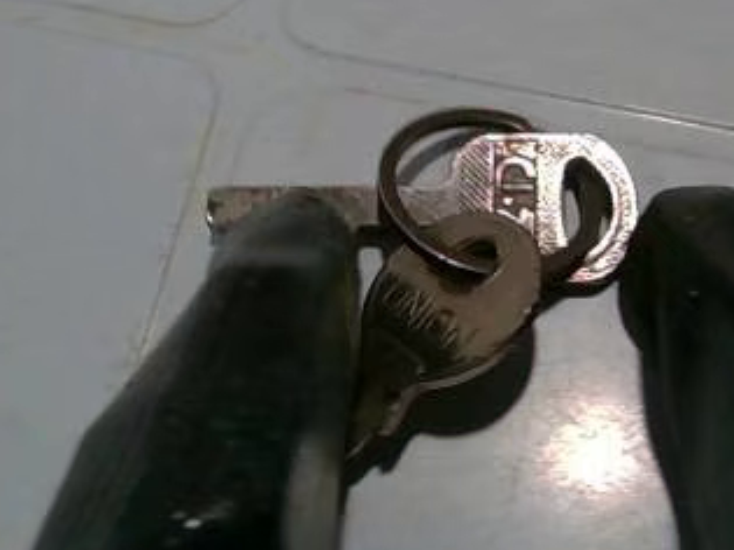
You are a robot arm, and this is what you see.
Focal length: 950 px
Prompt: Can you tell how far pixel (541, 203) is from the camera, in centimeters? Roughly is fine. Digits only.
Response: 11

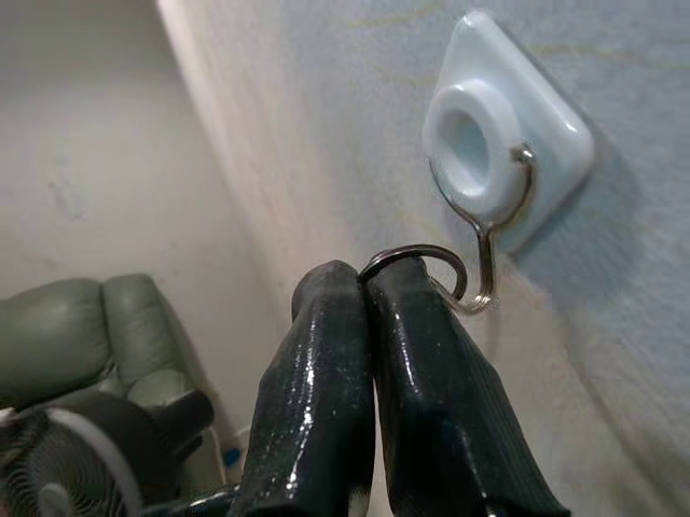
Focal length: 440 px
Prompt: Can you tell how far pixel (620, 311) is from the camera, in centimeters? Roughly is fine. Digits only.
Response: 9

